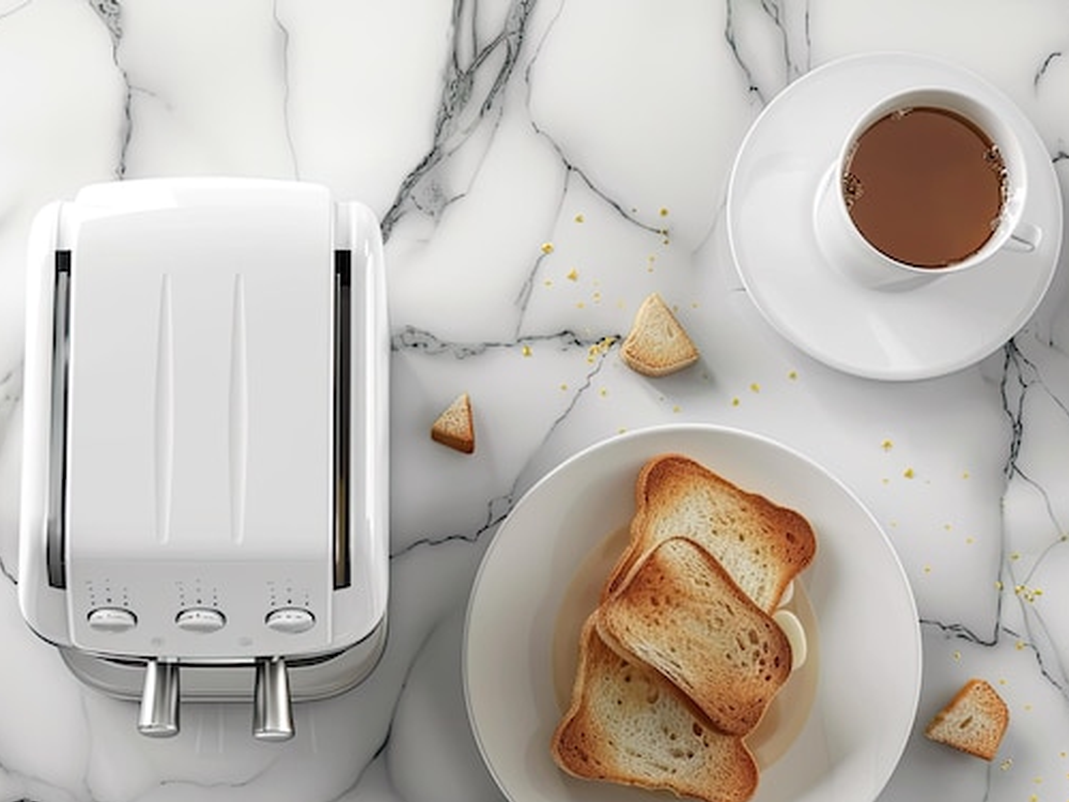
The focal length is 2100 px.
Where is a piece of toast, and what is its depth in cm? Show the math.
Position in the image: (646, 732)
Edges: (574, 689), (751, 794)
Size in the image = √((751 - 574)² + (794 - 689)²) = 206 px
Actual size ≈ 10.2 cm
Depth = focal length × actual size / size in the image = 2100 × 10.2 / 206 = 104.0 cm
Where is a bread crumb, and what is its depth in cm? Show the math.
Position in the image: (971, 719)
Edges: (950, 745), (995, 689)
Size in the image = √((995 - 950)² + (745 - 689)²) = 72 px
Actual size ≈ 3.7 cm
Depth = focal length × actual size / size in the image = 2100 × 3.7 / 72 = 107.9 cm
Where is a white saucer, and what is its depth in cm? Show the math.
Position in the image: (843, 302)
Edges: (762, 114), (988, 353)
Size in the image = √((988 - 762)² + (353 - 114)²) = 329 px
Actual size ≈ 16.9 cm
Depth = focal length × actual size / size in the image = 2100 × 16.9 / 329 = 107.9 cm
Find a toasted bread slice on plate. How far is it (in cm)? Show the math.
Position in the image: (717, 527)
Edges: (636, 495), (811, 561)
Size in the image = √((811 - 636)² + (561 - 495)²) = 187 px
Actual size ≈ 9.3 cm
Depth = focal length × actual size / size in the image = 2100 × 9.3 / 187 = 104.4 cm
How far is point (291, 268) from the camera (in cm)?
88.7
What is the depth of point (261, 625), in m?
0.885
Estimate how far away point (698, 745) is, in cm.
104.3
